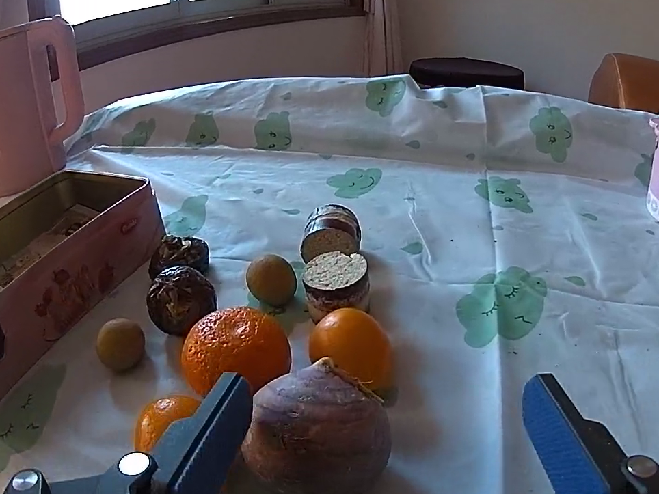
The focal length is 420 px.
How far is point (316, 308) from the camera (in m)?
0.201
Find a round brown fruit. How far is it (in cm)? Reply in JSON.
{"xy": [119, 345], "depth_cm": 17.0}
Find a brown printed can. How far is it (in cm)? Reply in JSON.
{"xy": [332, 228], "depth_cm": 23.1}
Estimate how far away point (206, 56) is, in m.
1.334
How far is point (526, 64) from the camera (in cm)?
212.7
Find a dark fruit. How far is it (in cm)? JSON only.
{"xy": [180, 296], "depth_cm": 18.4}
